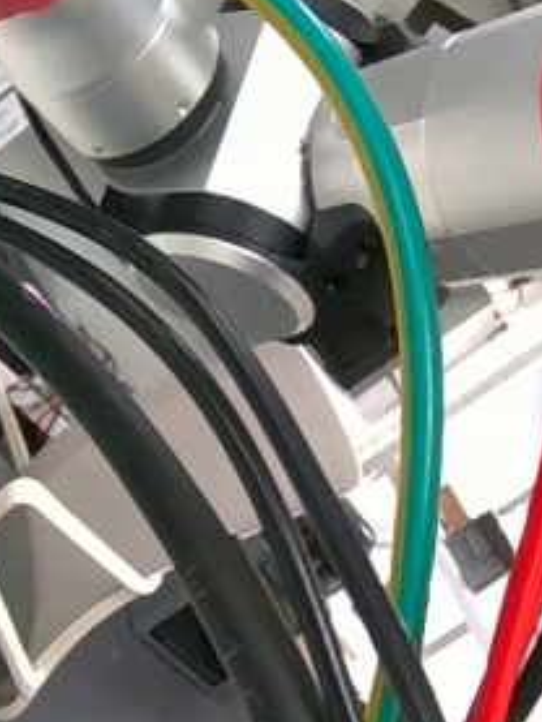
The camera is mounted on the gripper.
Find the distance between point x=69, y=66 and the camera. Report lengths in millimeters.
It's about 358 millimeters away.
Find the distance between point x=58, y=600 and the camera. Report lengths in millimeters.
It's about 1238 millimeters away.
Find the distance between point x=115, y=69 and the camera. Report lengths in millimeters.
It's about 361 millimeters away.
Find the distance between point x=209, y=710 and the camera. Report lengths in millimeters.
It's about 2801 millimeters away.
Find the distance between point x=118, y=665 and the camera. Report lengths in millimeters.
It's about 2499 millimeters away.
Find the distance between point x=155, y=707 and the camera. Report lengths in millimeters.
It's about 2541 millimeters away.
